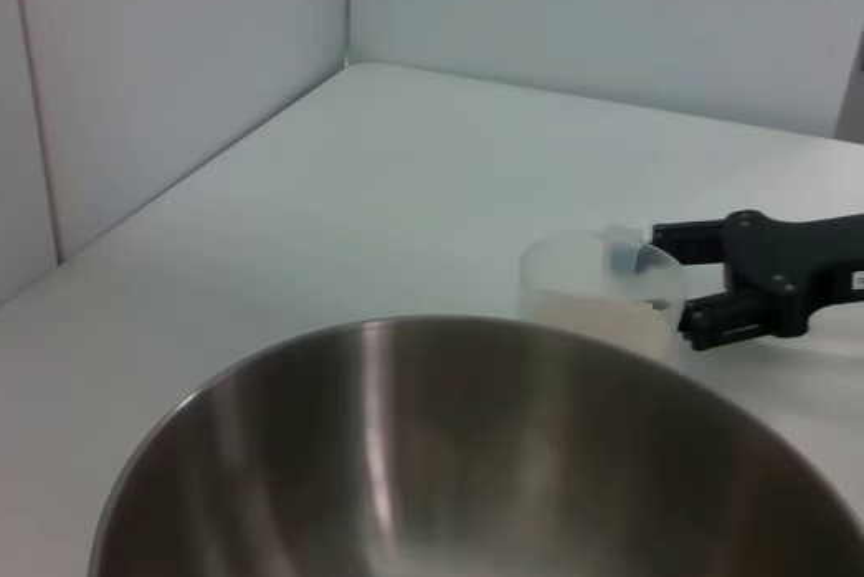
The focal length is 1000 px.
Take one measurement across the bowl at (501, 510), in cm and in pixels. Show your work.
Physical size: about 22.0 cm
Edge pixels: (119, 477), (823, 477)
Size in pixels = 823 - 119 = 704 px
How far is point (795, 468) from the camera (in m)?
0.329
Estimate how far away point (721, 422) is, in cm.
35.2
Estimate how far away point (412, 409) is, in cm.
39.2
